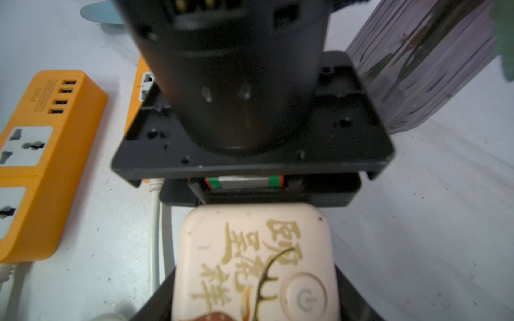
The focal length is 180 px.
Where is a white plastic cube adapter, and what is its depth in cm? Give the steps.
Pixel: (256, 270)
Endpoints: (178, 262), (333, 262)
Apparent span = 333 - 178 = 155 px
Physical span: about 5.2 cm
Depth = focal length * physical span / apparent span = 180 * 5.2 / 155 = 6.0 cm
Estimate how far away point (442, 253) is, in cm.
15.2
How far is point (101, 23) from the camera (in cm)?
25.2
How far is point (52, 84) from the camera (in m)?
0.170
